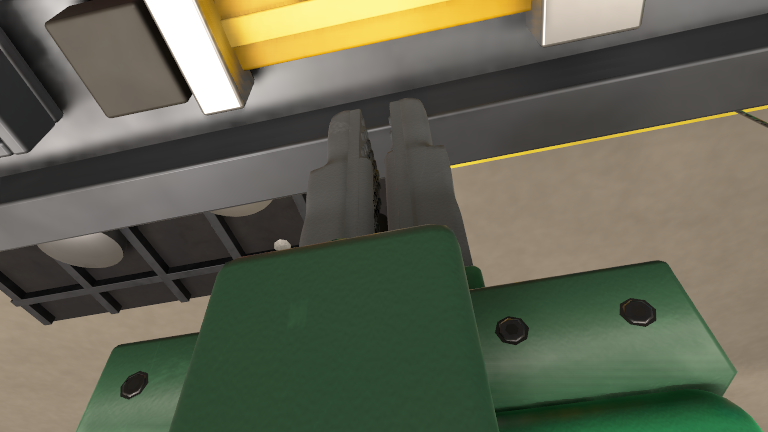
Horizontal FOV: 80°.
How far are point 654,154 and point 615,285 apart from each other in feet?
4.75

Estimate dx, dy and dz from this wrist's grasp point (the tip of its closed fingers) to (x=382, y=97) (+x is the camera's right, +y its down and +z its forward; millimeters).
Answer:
(-1, -32, 69)

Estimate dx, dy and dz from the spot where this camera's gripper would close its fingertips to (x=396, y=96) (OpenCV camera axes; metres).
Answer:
(0.006, -0.032, 0.067)

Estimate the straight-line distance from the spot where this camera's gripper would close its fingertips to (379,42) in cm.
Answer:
7.7

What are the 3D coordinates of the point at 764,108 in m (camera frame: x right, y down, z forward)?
(1.000, -0.283, 1.209)

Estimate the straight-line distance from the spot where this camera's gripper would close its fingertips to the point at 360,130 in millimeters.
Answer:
19

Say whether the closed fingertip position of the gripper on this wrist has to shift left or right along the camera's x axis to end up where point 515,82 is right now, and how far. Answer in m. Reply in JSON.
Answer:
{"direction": "right", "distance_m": 0.060}

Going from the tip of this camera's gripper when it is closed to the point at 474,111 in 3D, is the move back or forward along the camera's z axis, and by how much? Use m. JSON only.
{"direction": "forward", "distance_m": 0.046}

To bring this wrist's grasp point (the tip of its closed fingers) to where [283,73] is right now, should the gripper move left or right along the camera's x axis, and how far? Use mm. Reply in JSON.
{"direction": "left", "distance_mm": 48}

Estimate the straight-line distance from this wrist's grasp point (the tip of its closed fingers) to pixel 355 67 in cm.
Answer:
7.8

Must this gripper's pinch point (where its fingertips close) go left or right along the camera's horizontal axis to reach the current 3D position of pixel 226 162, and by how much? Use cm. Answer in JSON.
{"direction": "left", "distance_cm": 7.4}

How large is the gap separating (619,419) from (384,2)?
0.576ft

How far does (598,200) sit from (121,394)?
1.51 metres

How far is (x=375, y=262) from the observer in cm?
5.4

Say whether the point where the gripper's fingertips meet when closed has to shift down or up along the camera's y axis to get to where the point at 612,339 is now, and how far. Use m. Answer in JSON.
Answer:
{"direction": "down", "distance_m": 0.043}

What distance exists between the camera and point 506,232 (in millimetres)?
1497

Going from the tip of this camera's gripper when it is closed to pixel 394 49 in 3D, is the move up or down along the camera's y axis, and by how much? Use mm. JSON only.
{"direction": "up", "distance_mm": 51}

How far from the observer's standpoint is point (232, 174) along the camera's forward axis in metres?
0.22

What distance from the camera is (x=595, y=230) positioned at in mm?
1503

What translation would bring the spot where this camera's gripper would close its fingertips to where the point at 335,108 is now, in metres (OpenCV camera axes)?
(-0.024, -0.027, 0.071)
